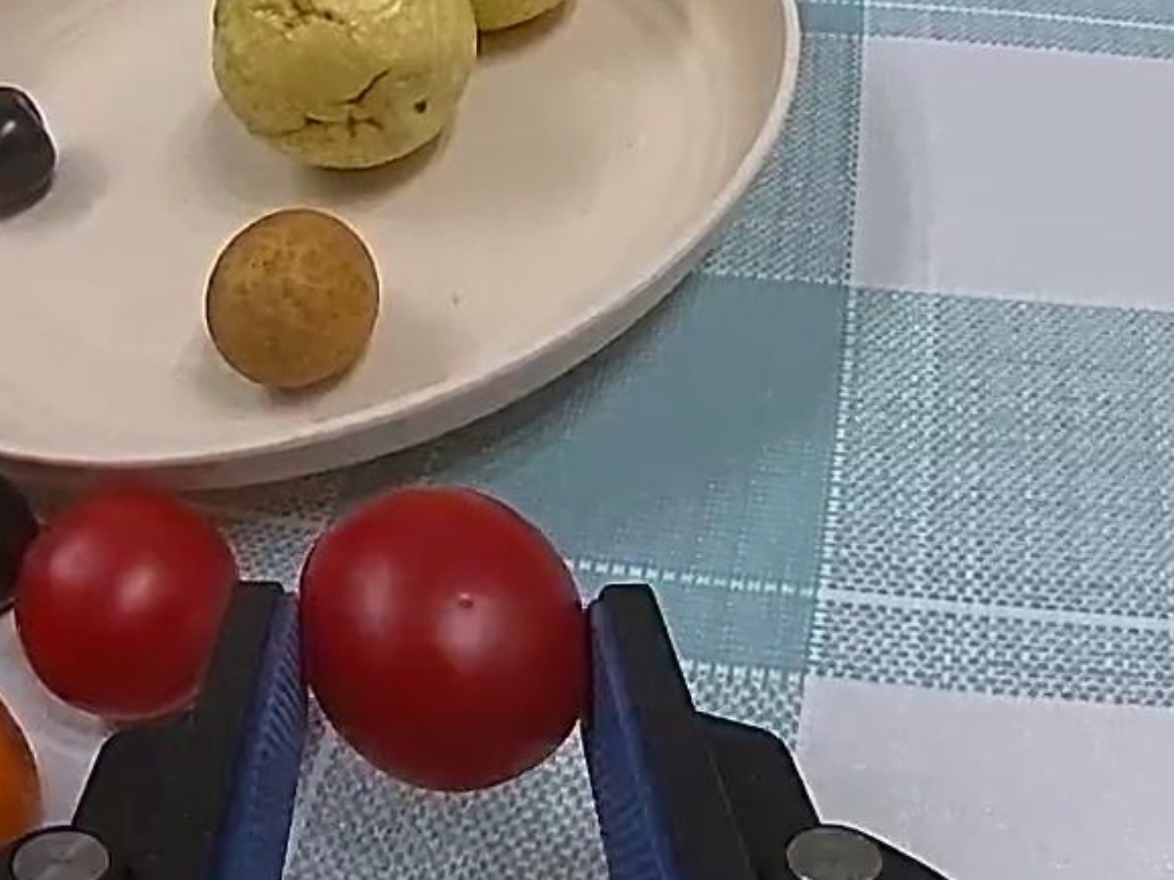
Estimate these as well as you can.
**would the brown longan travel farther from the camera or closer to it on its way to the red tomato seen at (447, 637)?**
closer

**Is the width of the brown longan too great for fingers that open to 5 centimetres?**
nope

